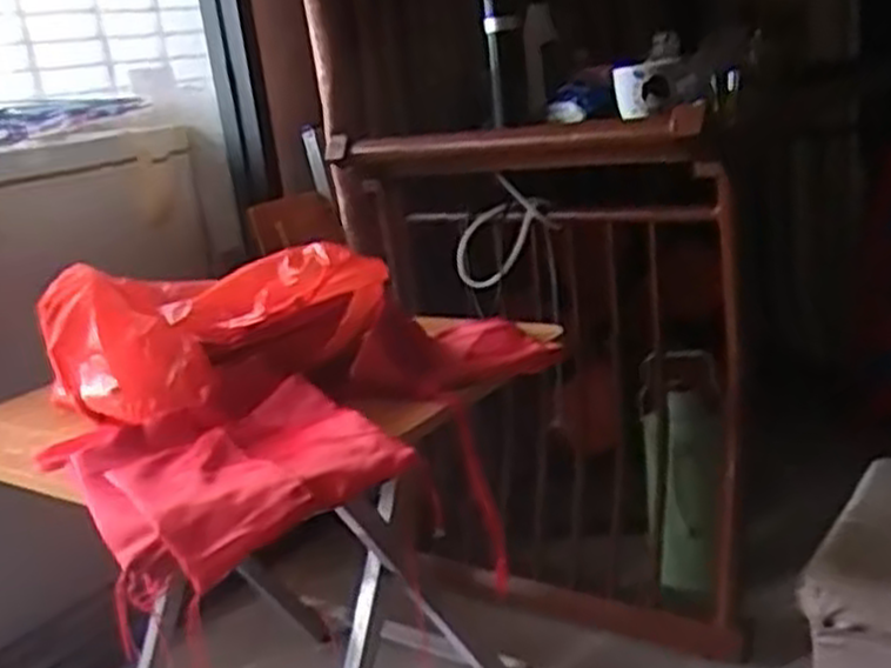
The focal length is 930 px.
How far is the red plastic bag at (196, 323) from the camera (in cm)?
107.3
